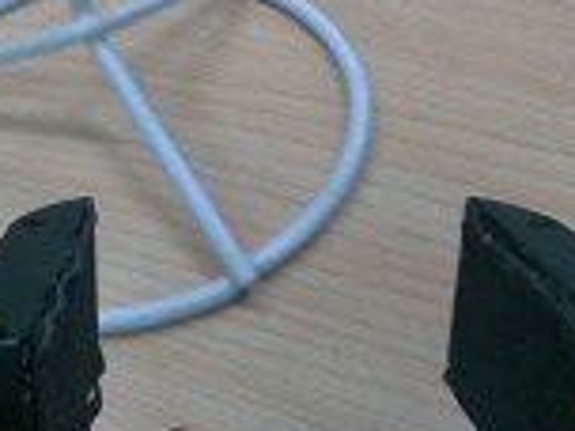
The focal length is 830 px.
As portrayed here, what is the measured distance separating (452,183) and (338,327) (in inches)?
1.97

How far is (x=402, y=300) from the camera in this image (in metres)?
0.185

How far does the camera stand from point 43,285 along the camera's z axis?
8.0cm

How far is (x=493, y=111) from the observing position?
221 millimetres

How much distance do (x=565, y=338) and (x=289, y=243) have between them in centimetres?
11.3

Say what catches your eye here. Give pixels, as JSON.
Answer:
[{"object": "white wire stand", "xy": [160, 141]}]

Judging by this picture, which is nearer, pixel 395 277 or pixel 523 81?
pixel 395 277

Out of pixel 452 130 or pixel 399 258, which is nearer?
pixel 399 258

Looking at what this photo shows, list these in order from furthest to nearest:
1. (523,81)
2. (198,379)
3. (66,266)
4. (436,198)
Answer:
(523,81) → (436,198) → (198,379) → (66,266)

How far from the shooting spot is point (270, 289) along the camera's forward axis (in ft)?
0.613

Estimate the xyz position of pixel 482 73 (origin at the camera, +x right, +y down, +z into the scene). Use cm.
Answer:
(5.2, -3.9, 23.0)

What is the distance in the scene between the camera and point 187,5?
9.88 inches

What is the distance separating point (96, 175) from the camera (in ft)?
0.684

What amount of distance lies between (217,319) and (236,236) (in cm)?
2.3

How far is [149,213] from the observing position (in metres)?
0.201

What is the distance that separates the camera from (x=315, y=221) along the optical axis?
0.194 metres

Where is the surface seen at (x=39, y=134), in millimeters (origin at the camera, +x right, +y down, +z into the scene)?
(-68, -22, 218)

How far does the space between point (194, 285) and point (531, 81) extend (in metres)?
0.109
